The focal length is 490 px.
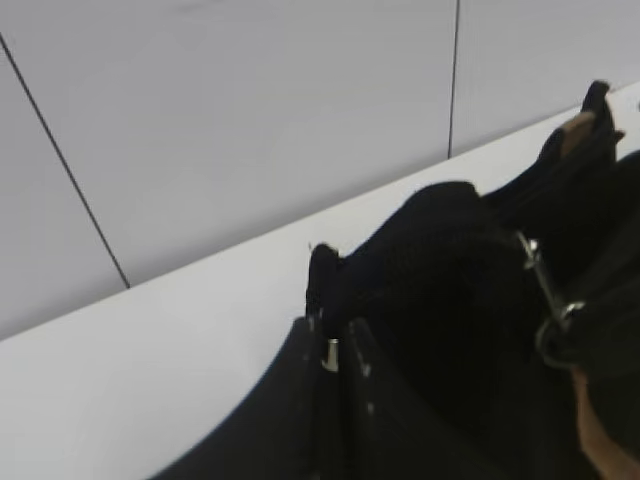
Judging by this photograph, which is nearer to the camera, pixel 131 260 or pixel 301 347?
pixel 301 347

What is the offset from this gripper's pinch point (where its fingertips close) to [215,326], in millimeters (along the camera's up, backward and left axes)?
(-54, -291, 90)

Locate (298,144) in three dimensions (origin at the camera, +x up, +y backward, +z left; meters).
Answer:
(0.078, -0.486, 0.021)

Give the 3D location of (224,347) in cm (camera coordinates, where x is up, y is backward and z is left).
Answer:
(-9.9, -39.3, 7.6)

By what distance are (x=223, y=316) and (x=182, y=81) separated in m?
0.197

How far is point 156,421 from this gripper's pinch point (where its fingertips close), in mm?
279

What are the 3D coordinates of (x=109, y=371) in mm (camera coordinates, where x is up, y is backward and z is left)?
(-116, -388, 164)

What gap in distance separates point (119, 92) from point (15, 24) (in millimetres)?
78

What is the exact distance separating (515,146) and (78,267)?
48.3 cm

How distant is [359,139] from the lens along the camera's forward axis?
0.522m

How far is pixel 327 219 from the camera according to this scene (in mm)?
508

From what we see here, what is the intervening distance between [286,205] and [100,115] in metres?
0.202

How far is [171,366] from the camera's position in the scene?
1.263 ft

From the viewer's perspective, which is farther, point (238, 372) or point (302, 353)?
point (238, 372)

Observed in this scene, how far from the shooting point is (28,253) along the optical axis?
411 millimetres

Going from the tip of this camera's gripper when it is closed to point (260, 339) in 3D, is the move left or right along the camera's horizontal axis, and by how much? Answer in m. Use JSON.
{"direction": "left", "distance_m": 0.050}

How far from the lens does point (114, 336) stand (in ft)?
1.359

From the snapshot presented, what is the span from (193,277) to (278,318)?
0.101m

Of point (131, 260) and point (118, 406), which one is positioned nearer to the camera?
point (118, 406)

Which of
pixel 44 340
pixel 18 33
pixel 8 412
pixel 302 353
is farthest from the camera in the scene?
pixel 44 340

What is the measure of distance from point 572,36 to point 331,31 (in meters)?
0.340

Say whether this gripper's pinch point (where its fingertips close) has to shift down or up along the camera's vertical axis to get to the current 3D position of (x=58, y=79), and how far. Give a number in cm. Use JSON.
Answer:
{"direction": "up", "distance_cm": 13.5}

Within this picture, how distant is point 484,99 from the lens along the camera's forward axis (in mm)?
583

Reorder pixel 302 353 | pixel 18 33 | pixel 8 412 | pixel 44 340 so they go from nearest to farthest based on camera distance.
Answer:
1. pixel 302 353
2. pixel 18 33
3. pixel 8 412
4. pixel 44 340

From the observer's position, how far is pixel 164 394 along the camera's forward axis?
1.200ft

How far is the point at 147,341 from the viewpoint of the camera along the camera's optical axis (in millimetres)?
407

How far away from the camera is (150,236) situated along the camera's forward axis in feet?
1.504
